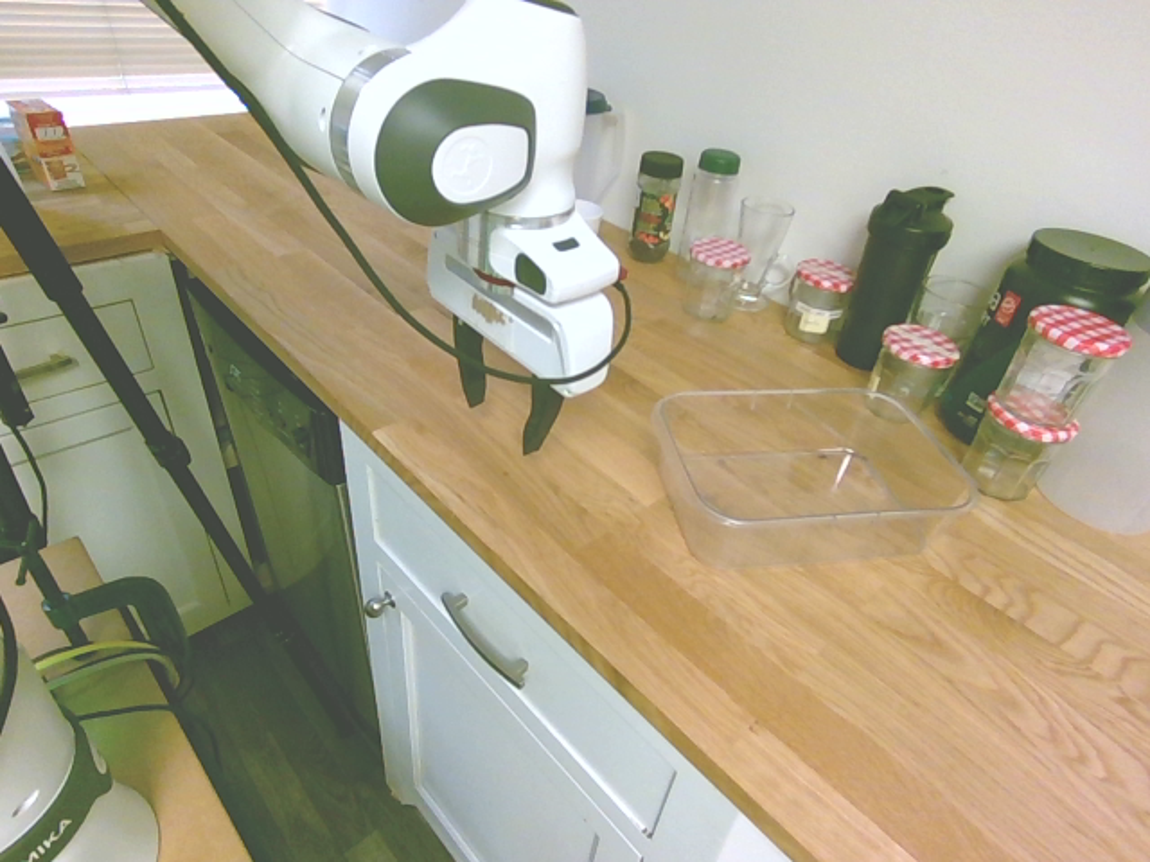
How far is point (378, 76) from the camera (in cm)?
39.2
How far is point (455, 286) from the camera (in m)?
0.596
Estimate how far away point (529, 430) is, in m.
0.607
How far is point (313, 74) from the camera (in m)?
0.418
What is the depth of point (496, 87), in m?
0.406
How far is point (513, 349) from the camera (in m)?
0.567
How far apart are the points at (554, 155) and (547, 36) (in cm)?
7.0
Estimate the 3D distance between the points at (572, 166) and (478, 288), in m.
0.131
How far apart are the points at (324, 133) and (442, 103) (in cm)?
8.5
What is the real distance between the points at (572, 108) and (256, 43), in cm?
19.0
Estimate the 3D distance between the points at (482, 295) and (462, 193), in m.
0.163
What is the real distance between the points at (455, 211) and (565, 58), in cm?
12.2
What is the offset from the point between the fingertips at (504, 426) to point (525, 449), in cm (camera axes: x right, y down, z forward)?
2.2, 2.1, -3.3
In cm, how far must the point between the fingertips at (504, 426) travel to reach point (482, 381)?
4.8
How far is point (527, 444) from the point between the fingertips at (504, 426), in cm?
4.8
